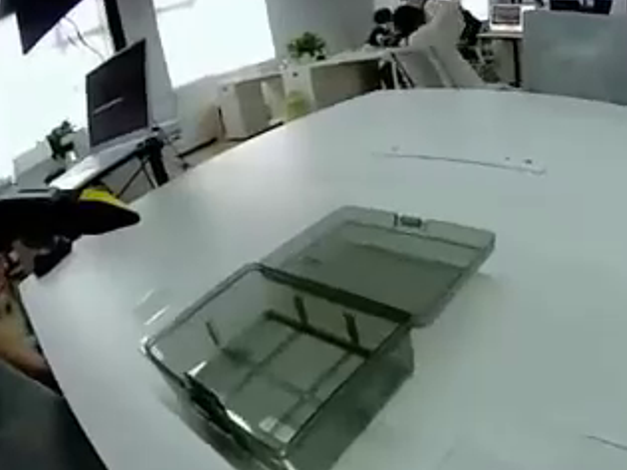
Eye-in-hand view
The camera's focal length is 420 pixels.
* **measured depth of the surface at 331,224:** 0.41 m.
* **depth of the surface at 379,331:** 0.27 m.
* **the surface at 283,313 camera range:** 0.35 m.
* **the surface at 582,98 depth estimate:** 1.00 m.
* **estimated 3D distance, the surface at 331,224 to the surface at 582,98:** 1.02 m.
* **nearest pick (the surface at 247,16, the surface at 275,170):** The surface at 275,170.
